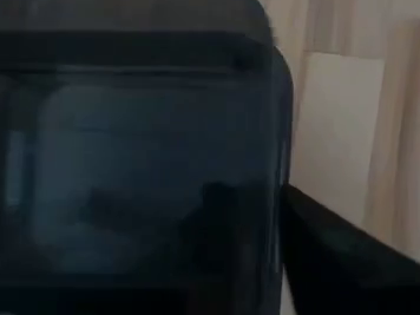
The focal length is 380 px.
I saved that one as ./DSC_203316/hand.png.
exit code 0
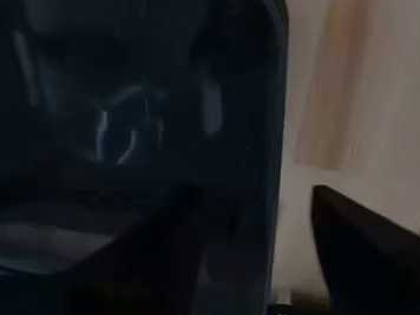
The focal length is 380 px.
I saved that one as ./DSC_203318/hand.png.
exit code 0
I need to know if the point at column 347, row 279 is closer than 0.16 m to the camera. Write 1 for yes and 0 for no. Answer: 1
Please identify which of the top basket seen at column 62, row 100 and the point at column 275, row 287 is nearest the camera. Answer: the top basket seen at column 62, row 100
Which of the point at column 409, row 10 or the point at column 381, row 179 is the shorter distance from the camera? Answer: That's the point at column 409, row 10.
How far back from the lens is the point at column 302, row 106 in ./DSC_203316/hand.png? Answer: 0.206 m or so.
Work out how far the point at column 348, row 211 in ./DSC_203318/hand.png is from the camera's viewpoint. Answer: It's roughly 0.086 m from the lens.
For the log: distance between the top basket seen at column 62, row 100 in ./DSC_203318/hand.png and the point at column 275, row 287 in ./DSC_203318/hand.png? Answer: They're about 0.195 m apart.
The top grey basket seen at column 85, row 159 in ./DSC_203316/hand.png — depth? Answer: It's roughly 0.209 m from the lens.
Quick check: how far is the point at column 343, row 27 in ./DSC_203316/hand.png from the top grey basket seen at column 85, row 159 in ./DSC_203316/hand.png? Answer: It's about 0.158 m.
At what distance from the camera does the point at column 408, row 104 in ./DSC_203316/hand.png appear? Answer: The point at column 408, row 104 in ./DSC_203316/hand.png sits about 0.196 m away.
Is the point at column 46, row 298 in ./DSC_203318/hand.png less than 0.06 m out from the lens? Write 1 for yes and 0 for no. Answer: 1
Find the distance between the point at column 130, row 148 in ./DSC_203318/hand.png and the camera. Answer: Depth: 0.218 m.
